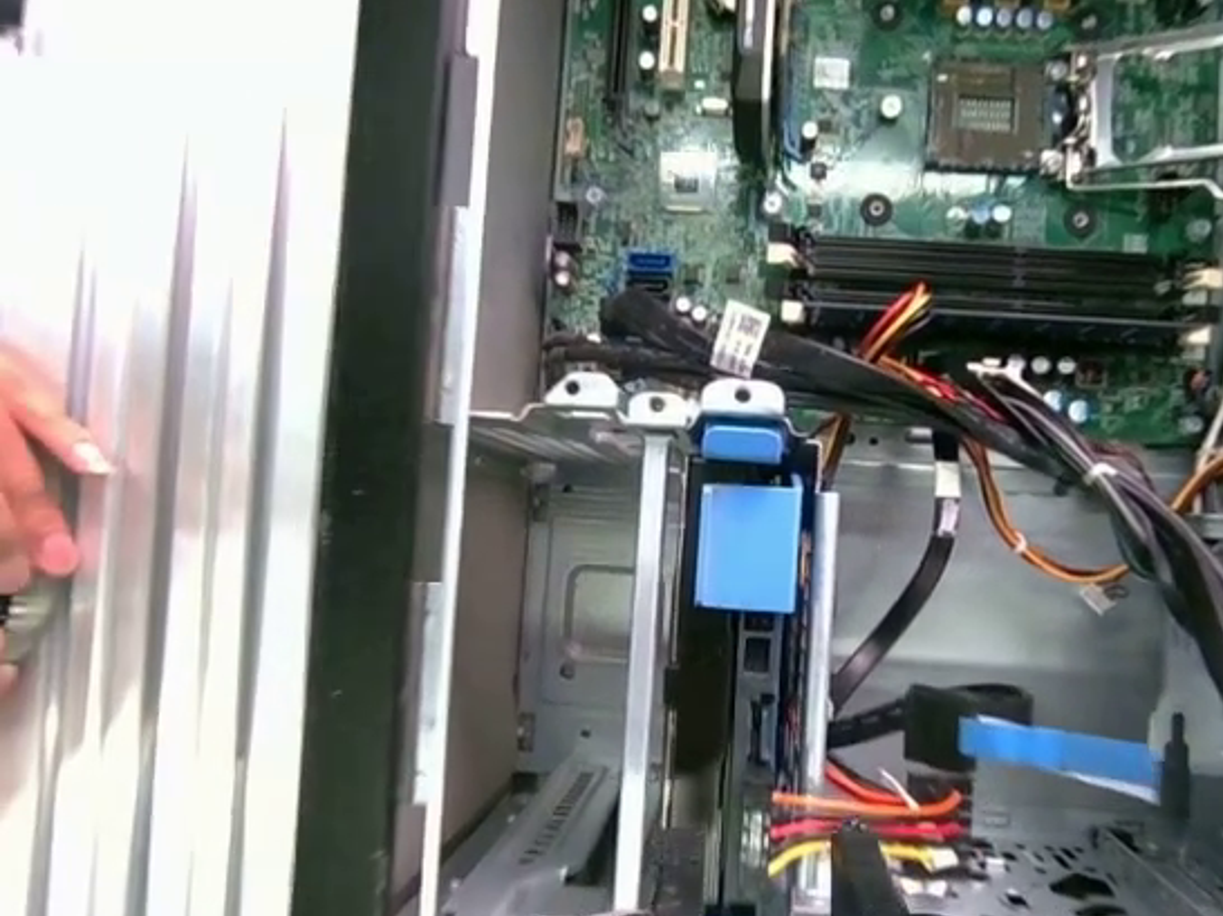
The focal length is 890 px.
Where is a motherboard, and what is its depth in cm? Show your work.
Pixel: (803, 135)
Opposite edges: (557, 179), (1218, 202)
Apparent span = √((1218 − 557)² + (202 − 179)²) = 661 px
Real span ≈ 24.4 cm
Depth = focal length × real span ÷ apparent span = 890 × 24.4 ÷ 661 = 32.9 cm
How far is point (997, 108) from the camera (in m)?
0.33
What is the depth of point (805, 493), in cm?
19.7
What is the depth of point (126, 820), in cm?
35.0
